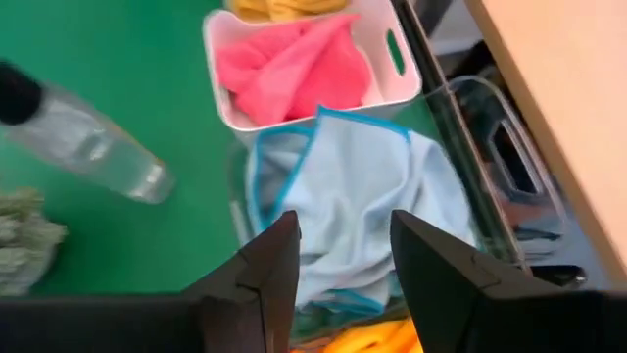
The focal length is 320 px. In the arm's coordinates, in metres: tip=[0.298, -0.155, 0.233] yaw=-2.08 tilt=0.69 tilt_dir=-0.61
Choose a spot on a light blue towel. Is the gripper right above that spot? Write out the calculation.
Light blue towel: at (349, 170)
Going straight down, the gripper lands at: (312, 257)
Gap right in the image ≈ 0.030 m
Gap up in the image ≈ 0.069 m
Image right, in the arm's axes = (cos(yaw), sin(yaw)) = (cos(-2.08), sin(-2.08)) = (-0.487, -0.873)
Image up, in the arm's axes = (-sin(yaw), cos(yaw)) = (0.873, -0.487)
Move = gap right × image right + gap up × image up = 0.030 × (-0.487, -0.873) + 0.069 × (0.873, -0.487) = (0.046, -0.060) m
Target = tip + move = (0.298, -0.155) + (0.046, -0.060) = (0.344, -0.215) m
Distance to move = √(0.046² + (-0.060)²) = 0.076 m
Lined up (within 0.02 m)? 0.076 ≥ 0.02, so no
